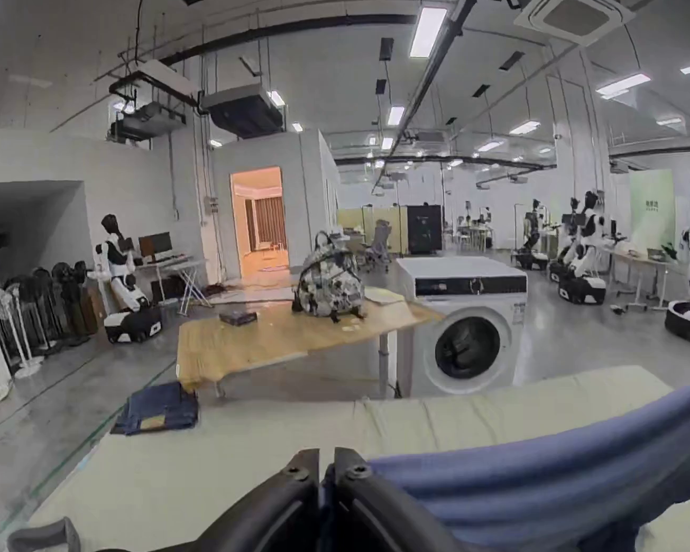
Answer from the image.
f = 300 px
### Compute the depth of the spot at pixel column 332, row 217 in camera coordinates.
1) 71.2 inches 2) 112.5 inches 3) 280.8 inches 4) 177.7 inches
3) 280.8 inches

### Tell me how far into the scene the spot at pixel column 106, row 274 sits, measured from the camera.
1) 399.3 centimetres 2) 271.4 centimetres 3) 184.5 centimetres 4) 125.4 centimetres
2) 271.4 centimetres

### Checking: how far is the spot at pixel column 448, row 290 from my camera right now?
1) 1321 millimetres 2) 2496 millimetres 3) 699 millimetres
1) 1321 millimetres

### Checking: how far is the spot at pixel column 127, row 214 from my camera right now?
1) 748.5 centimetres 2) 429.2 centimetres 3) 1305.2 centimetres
2) 429.2 centimetres

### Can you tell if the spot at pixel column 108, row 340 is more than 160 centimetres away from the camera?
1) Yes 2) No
1) Yes

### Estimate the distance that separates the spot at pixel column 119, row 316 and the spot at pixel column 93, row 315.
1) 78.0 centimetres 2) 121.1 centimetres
2) 121.1 centimetres

